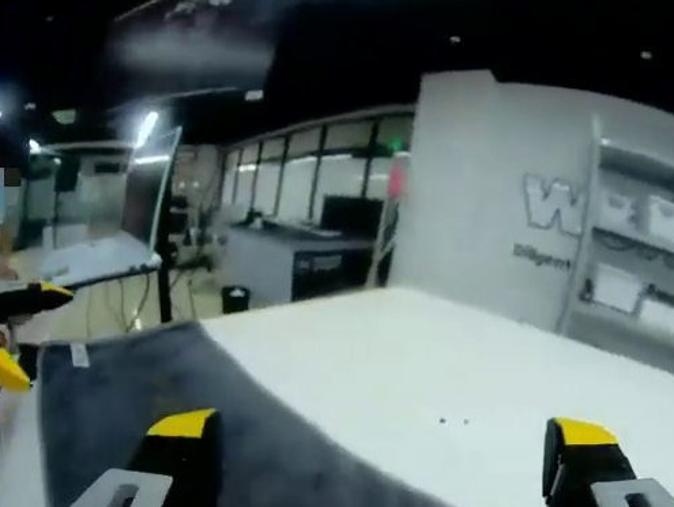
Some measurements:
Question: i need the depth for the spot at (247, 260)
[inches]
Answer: Looking through the camera, the spot at (247, 260) is about 98 inches away.

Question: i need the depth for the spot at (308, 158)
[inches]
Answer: Looking through the camera, the spot at (308, 158) is about 181 inches away.

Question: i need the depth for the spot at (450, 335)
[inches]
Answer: Looking through the camera, the spot at (450, 335) is about 24 inches away.

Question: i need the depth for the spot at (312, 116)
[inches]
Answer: Looking through the camera, the spot at (312, 116) is about 171 inches away.

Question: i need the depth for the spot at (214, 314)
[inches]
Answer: Looking through the camera, the spot at (214, 314) is about 90 inches away.

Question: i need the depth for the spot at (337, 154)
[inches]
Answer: Looking through the camera, the spot at (337, 154) is about 165 inches away.

